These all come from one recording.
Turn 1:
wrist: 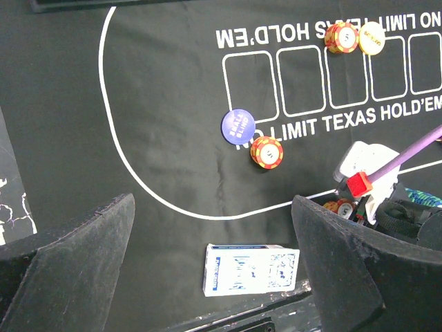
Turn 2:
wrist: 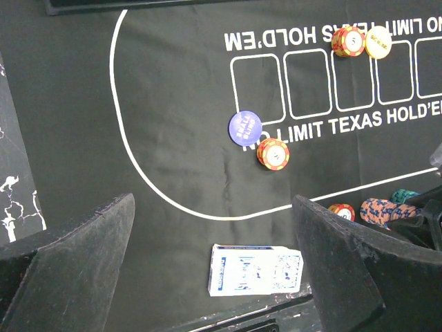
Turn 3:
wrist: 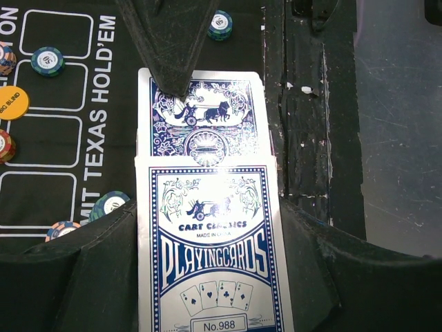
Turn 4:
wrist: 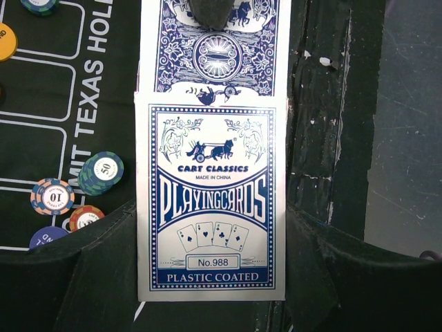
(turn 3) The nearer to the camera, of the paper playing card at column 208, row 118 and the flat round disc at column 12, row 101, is the paper playing card.
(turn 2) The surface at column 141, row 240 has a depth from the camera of 35.2 cm.
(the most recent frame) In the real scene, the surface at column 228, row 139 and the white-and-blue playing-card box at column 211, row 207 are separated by 2.9 cm, point to point.
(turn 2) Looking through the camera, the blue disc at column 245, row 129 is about 36.9 cm away.
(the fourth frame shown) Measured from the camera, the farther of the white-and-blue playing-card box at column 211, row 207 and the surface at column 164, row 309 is the white-and-blue playing-card box at column 211, row 207.
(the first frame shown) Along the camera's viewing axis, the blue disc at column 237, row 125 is 36.5 cm out.
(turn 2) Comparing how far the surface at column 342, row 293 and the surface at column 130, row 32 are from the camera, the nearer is the surface at column 342, row 293.
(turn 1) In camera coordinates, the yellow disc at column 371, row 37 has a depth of 40.6 cm.
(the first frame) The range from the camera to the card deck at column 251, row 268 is 37.7 cm.
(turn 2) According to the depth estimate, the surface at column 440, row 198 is 33.6 cm from the camera.
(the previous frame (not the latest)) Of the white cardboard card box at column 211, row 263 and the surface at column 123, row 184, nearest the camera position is the white cardboard card box at column 211, row 263.
